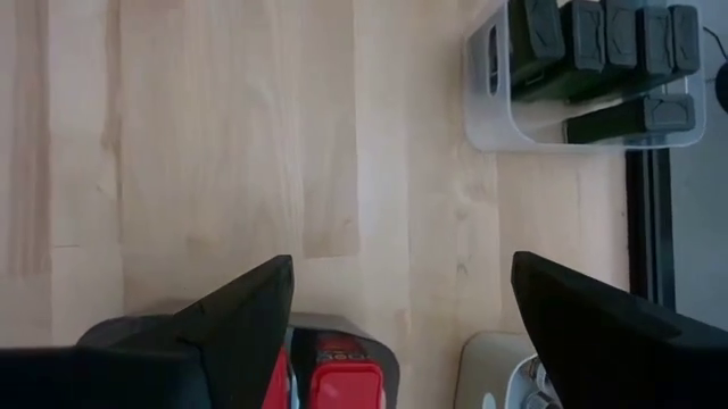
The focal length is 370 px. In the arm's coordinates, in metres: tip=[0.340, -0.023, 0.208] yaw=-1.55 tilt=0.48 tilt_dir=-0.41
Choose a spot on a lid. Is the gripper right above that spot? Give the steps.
Lid: pixel (347, 384)
Where the gripper would land: (326, 245)
Error right in the image ≈ 0.005 m
Error up in the image ≈ -0.085 m
Image right, in the arm's axes = (cos(yaw), sin(yaw)) = (cos(-1.55), sin(-1.55)) = (0.021, -1.000)
Image up, in the arm's axes = (-sin(yaw), cos(yaw)) = (1.000, 0.021)
Move = error right * image right + error up * image up = 0.005 * (0.021, -1.000) + (-0.085) * (1.000, 0.021) = (-0.085, -0.007) m
Goal = tip + move = (0.340, -0.023) + (-0.085, -0.007) = (0.255, -0.030) m
Length of the move = sqrt((-0.085)^2 + (-0.007)^2) = 0.085 m
Lined up (within 0.02 m)? 0.085 >= 0.02, so no
